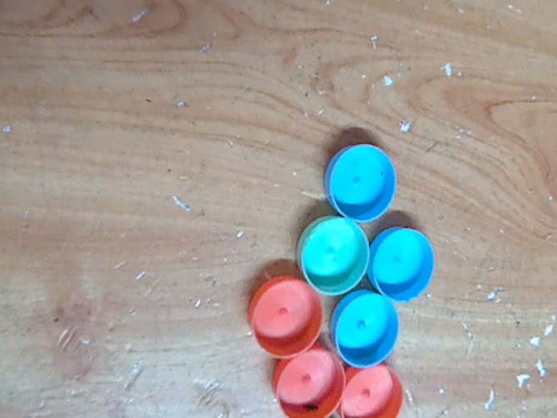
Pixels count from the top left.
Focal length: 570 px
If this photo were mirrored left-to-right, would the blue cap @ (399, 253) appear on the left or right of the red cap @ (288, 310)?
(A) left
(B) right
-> (A)
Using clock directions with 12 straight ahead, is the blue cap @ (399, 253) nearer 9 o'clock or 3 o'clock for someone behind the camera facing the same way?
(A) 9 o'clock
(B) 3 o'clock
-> (B)
